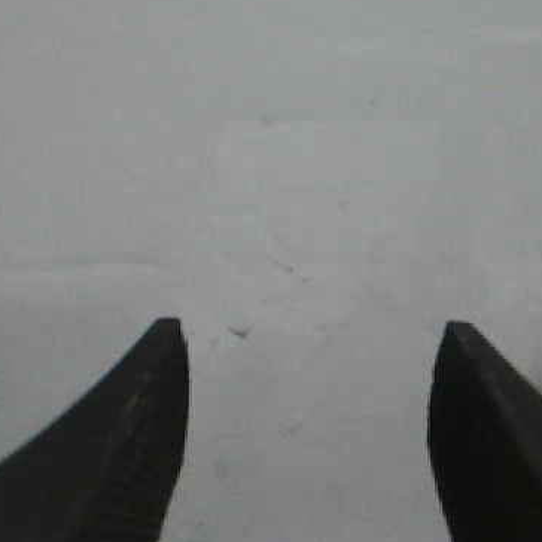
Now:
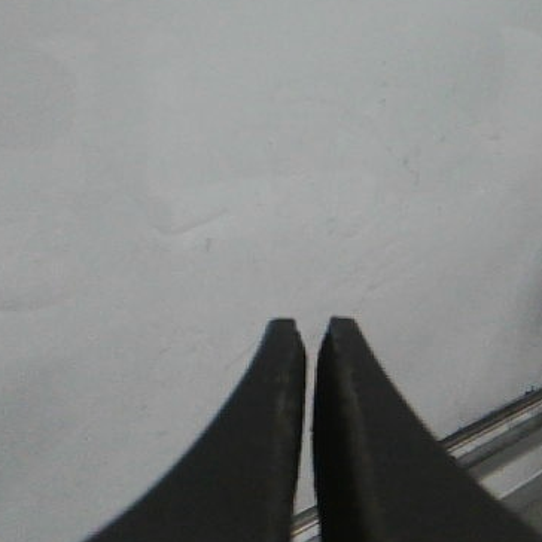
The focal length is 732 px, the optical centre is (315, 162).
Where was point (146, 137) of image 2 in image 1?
[530, 246]
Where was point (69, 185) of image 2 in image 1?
[480, 271]
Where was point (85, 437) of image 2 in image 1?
hidden
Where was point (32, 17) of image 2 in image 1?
[476, 173]
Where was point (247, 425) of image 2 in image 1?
on the gripper
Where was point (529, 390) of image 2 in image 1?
out of view
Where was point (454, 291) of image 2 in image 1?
out of view
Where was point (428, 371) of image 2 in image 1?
out of view
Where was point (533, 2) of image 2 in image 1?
out of view
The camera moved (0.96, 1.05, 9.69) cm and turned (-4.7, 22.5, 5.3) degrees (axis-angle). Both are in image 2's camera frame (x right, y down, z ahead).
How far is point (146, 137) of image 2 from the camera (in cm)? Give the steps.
Same point in image 1: (530, 246)
Lens distortion: small
Corrected for the turn = (530, 246) rotated by (4.7, -22.5, -5.3) degrees = (240, 177)
Disparity in x = 240 - 146 = 94 px
Pixels from centre = 240 - 315 = -75 px
Depth = (focal length * move right - pixels from centre * move ahead) / disparity = (732 * 0.96 - (-75) * 9.69) / 94 = (702.72 - (-726.75)) / 94 = 1429.47 / 94 = 15.2 cm
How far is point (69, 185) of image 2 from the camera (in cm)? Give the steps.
Same point in image 1: (480, 271)
Lens distortion: small
Corrected for the turn = (480, 271) rotated by (4.7, -22.5, -5.3) degrees = (195, 207)
Disparity in x = 195 - 69 = 126 px
Pixels from centre = 195 - 315 = -120 px
Depth = (focal length * move right - pixels from centre * move ahead) / disparity = (732 * 0.96 - (-120) * 9.69) / 126 = (702.72 - (-1162.8)) / 126 = 1865.52 / 126 = 14.8 cm
